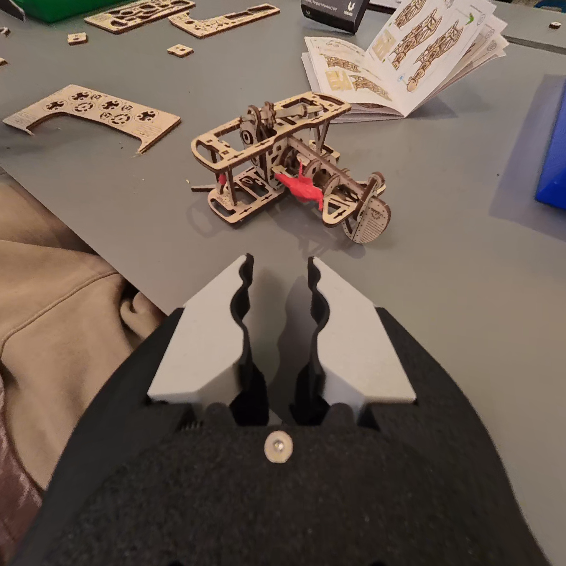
Which is nearer in depth, the spot at pixel x=330, y=391 or the spot at pixel x=281, y=123?
Answer:
the spot at pixel x=330, y=391
What is the distance between the camera and the spot at pixel x=282, y=299 in inches? A rough figure will do.
Answer:
about 6in
Quick one: depth of the spot at pixel x=163, y=238 in inches? A rough figure will do.
Answer:
about 7in
What is the distance between the camera and the spot at pixel x=523, y=378 in inches? A rough figure will do.
Answer:
about 5in
Camera-wise, the spot at pixel x=319, y=494 or the spot at pixel x=345, y=286, which is closer?
Answer:
the spot at pixel x=319, y=494
Could you tell me how far apart the spot at pixel x=281, y=123 and the spot at pixel x=330, y=391 really are in inches? A rough figure will do.
Answer:
about 7in
how far the spot at pixel x=319, y=494 from the spot at pixel x=163, y=238
Give it in inches. A rough figure will do.
Answer:
about 7in
how far away is the spot at pixel x=282, y=299 from the spot at pixel x=345, y=286
Give it in inches. A rough figure will do.
Answer:
about 2in
